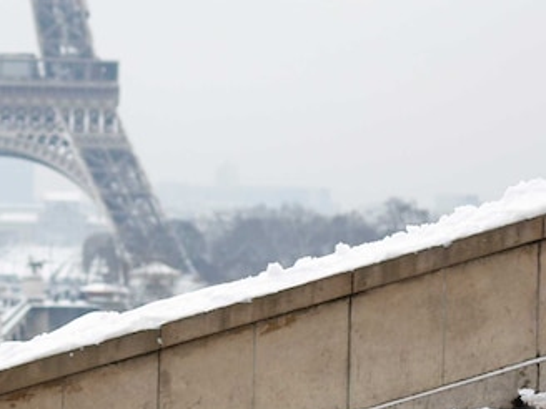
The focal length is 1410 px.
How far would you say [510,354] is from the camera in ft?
22.7

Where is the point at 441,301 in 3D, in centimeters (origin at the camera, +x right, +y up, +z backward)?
(80, -47, -686)

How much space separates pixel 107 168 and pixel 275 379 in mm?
57413

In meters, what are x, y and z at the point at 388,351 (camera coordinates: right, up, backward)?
(0.55, -0.70, -6.77)

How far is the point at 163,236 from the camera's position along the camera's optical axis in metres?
61.7

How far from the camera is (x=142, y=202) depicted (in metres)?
62.0

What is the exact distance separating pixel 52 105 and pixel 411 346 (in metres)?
59.9

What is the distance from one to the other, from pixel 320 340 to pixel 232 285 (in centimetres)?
54

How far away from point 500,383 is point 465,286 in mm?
487

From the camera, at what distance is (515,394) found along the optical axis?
6.86 meters

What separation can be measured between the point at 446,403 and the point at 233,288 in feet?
3.75

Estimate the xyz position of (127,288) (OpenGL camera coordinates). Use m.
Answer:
(-6.36, -3.68, -61.34)

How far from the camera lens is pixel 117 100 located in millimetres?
65265

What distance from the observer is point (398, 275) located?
6791mm

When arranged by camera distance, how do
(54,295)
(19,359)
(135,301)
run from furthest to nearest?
1. (54,295)
2. (135,301)
3. (19,359)

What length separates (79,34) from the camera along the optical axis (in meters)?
68.1

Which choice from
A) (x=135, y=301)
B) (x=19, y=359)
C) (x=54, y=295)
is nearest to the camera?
(x=19, y=359)

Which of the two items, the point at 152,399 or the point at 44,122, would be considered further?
the point at 44,122

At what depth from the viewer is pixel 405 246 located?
686 centimetres

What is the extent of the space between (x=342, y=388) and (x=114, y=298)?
55.5 meters

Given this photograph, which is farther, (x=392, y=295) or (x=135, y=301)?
(x=135, y=301)

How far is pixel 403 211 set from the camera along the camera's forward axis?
6683 cm
